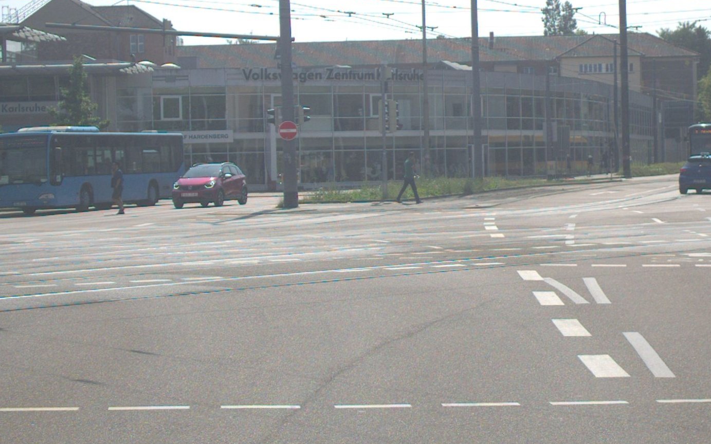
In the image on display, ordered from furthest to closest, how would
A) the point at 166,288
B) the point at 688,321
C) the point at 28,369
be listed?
the point at 166,288, the point at 688,321, the point at 28,369

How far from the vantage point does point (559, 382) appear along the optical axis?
12626mm

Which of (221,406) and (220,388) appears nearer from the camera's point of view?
(221,406)

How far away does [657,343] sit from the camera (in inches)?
593

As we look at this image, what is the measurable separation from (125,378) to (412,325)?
14.5 ft

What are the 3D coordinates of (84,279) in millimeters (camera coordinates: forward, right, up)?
(23130, -3547, -748)

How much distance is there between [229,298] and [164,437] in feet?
29.5

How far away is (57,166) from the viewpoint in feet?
209

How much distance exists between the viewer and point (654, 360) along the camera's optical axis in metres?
13.7

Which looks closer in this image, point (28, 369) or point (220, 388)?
point (220, 388)

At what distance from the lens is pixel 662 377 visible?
12.8 metres

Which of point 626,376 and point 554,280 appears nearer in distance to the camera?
point 626,376

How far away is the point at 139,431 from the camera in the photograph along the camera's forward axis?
10.2 meters

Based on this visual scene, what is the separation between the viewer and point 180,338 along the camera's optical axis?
15.6 metres

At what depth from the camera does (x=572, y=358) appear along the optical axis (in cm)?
1418

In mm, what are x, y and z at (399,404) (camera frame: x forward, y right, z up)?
(11457, 282, -1177)

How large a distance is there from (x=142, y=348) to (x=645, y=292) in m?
7.13

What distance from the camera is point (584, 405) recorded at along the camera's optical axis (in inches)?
447

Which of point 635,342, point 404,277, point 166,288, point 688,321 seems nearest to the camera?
point 635,342

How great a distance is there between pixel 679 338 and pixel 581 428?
17.6ft

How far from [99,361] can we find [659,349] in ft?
15.1

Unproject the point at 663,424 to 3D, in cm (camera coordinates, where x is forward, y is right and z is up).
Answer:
(1039, 182, -119)

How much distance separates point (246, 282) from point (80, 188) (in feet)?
135
